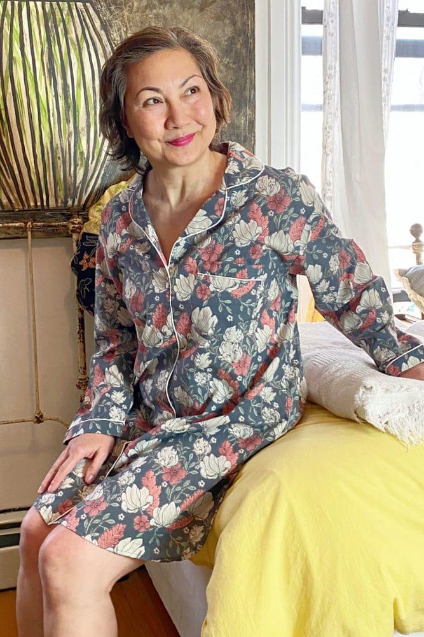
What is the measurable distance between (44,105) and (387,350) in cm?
122

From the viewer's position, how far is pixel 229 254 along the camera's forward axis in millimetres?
1479

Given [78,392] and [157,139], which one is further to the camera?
[78,392]

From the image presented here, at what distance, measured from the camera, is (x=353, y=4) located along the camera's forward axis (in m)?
2.52

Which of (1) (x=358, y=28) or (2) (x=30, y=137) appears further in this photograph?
(1) (x=358, y=28)

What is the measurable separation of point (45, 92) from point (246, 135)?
0.62m

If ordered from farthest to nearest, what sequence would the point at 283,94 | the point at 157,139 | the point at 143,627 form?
the point at 283,94 → the point at 143,627 → the point at 157,139

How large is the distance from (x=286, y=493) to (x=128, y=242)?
0.63 meters

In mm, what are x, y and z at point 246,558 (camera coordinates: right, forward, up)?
(54, 1235, -371)

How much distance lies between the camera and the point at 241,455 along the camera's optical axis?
146 centimetres

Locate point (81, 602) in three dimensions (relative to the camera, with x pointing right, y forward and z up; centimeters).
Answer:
(-21, 130, -46)

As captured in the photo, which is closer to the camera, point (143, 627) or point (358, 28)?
point (143, 627)

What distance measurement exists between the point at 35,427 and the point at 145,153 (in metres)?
1.08

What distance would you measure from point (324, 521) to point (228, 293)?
1.49 ft

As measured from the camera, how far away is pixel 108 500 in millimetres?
1366

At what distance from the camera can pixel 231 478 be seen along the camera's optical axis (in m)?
1.46

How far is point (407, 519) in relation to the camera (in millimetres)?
1278

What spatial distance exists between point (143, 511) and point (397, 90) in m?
2.02

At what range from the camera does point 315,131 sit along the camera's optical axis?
8.84ft

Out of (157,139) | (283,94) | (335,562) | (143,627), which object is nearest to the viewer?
(335,562)

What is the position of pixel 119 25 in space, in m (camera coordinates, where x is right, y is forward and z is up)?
(-0.27, 2.18, 0.84)

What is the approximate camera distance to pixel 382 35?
2.61m

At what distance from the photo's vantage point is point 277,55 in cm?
239
